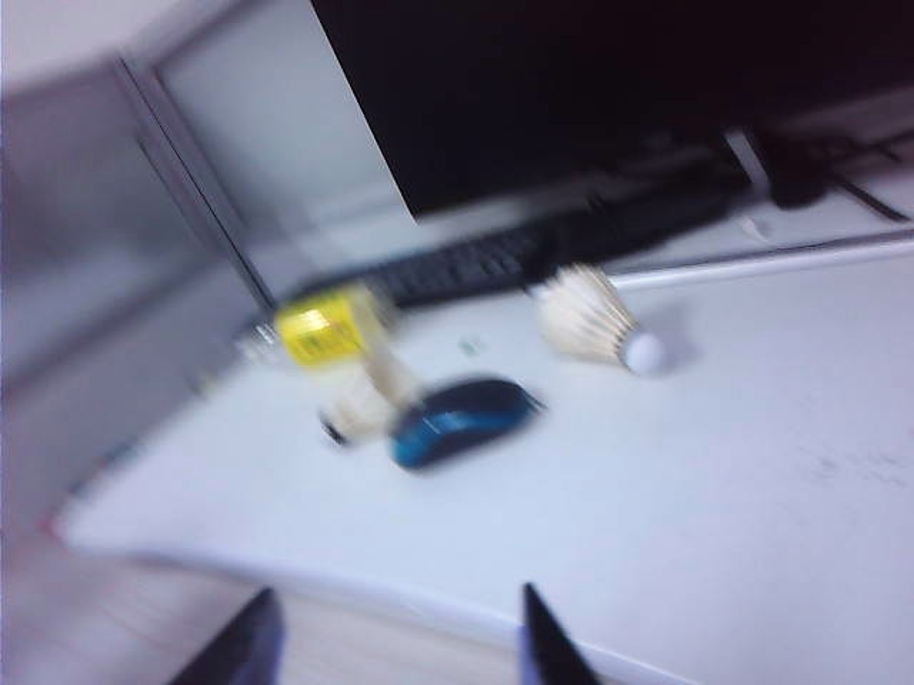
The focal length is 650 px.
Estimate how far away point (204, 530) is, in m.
0.478
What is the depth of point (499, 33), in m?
0.507
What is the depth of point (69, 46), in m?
0.870
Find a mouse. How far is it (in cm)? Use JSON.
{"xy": [464, 414], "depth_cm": 40.0}
